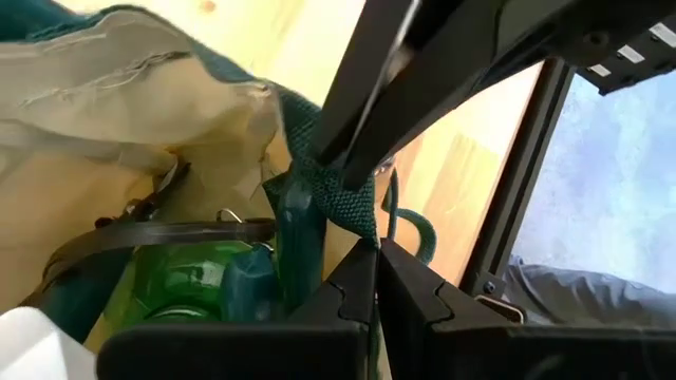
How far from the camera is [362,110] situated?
0.267 ft

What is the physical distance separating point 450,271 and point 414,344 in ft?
0.667

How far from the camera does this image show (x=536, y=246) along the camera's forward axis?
120.6 centimetres

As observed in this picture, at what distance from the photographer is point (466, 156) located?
10.47 inches

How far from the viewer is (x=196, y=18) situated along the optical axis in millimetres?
223

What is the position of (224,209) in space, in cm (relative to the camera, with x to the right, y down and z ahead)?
(-7.1, 1.0, 20.7)

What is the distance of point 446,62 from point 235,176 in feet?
0.511

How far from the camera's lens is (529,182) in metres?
0.275

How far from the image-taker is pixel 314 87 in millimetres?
239

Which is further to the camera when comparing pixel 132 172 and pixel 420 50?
pixel 132 172

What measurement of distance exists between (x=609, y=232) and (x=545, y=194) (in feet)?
1.101

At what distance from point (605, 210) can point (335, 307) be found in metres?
1.612

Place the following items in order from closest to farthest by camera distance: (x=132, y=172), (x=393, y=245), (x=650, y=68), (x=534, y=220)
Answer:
(x=393, y=245), (x=132, y=172), (x=650, y=68), (x=534, y=220)

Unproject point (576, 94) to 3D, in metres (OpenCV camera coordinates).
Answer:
(0.914, -0.387, 1.317)

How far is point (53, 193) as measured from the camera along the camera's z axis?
19.0cm

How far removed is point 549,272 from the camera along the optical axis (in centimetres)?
92.2

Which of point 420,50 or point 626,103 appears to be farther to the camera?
point 626,103
